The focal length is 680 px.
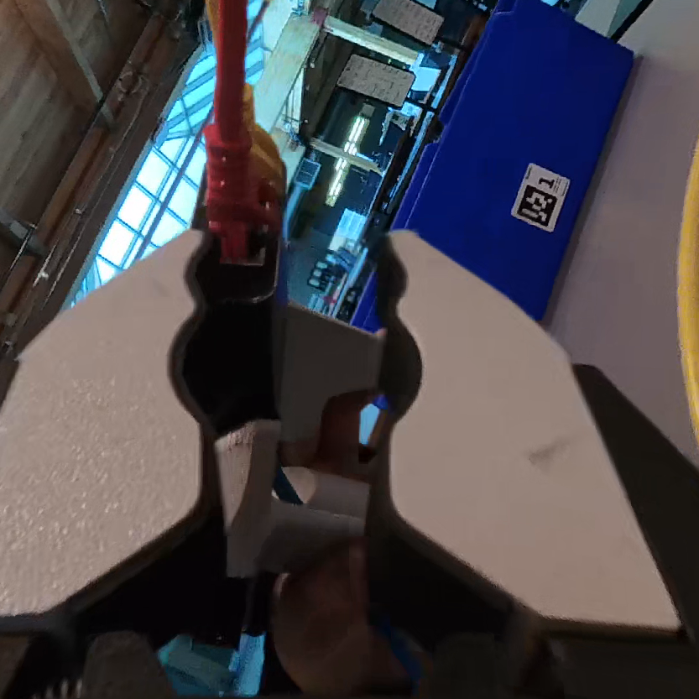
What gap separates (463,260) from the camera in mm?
433

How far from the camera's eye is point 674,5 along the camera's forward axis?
1.449 ft

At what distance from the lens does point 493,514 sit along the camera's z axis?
76mm

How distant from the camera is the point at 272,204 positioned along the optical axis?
0.144m

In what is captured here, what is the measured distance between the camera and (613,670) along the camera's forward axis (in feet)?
0.212

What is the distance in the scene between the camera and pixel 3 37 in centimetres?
397.4

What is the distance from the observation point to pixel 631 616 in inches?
2.70

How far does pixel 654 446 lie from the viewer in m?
0.085

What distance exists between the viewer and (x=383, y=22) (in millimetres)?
3038
